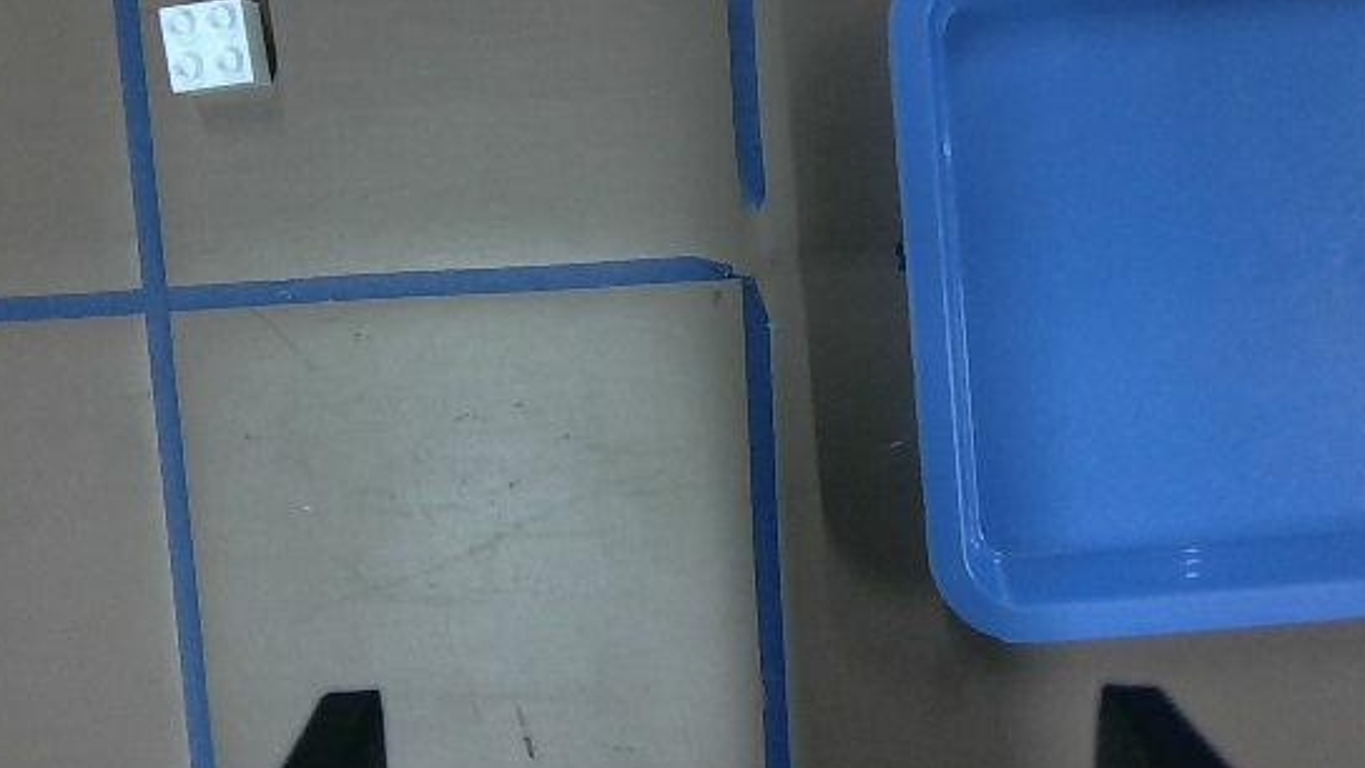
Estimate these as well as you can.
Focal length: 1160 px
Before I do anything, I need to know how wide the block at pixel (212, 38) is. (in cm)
approximately 3.5 cm
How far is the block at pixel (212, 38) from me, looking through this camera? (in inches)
approximately 17.3 in
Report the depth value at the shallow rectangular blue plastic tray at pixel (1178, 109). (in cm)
approximately 44.2 cm
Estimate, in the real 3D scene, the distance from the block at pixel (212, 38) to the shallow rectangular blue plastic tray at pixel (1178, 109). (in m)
approximately 0.367 m
